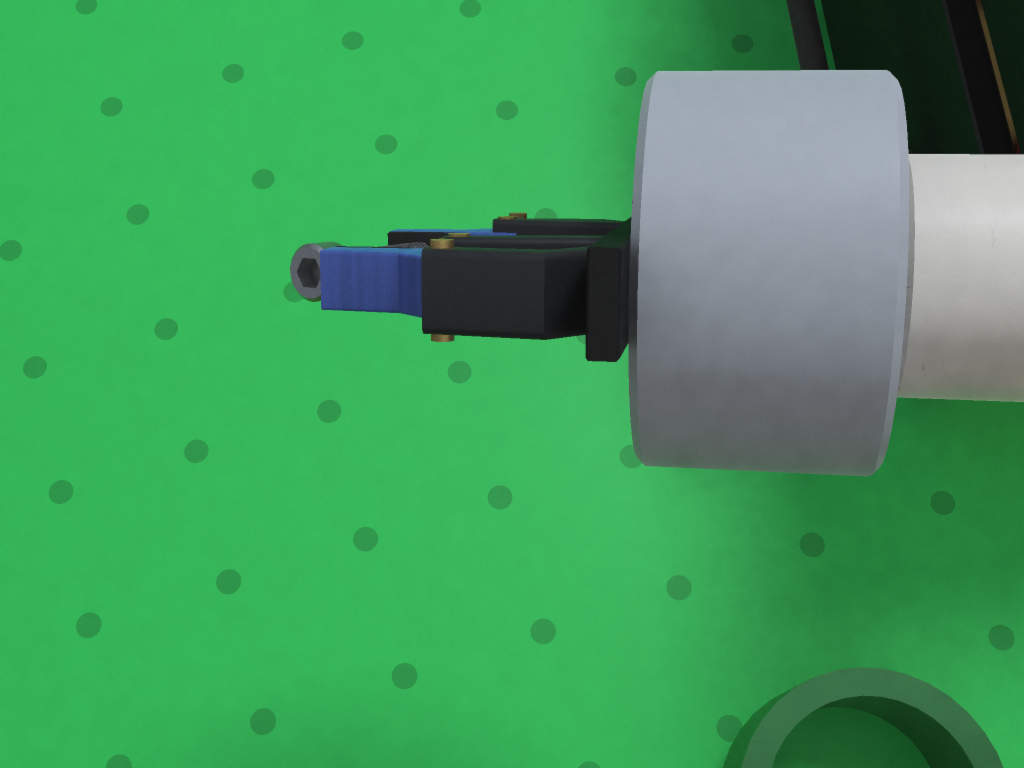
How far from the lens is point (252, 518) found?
1.751ft

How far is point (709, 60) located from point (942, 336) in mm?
384

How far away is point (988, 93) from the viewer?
445 mm

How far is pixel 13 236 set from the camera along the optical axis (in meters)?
0.576

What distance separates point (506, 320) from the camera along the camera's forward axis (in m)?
0.236

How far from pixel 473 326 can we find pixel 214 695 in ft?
1.061

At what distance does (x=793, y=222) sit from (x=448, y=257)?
2.47 inches

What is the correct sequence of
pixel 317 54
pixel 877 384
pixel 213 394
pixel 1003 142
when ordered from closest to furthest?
pixel 877 384 < pixel 1003 142 < pixel 213 394 < pixel 317 54

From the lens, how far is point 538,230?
301mm

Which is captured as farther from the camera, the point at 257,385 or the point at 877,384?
the point at 257,385

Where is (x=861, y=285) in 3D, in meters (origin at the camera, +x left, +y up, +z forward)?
(-0.062, 0.018, 0.229)

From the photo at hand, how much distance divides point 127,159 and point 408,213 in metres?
0.132

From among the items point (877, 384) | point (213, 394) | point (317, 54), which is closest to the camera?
point (877, 384)

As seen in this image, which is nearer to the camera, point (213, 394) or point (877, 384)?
point (877, 384)

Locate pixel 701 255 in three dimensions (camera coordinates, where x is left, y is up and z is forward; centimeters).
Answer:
(-3.4, 2.3, 23.4)

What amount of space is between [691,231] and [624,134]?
1.203 ft

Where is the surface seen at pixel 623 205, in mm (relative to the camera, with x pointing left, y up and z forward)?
(-50, 80, 579)

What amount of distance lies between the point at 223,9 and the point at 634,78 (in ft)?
0.651

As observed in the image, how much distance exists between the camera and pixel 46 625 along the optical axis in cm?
52.0

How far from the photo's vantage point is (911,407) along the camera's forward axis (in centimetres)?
54.7

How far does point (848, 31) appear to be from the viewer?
0.567 m

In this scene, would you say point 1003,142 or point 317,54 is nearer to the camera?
point 1003,142

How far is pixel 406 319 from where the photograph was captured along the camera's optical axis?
56.2cm
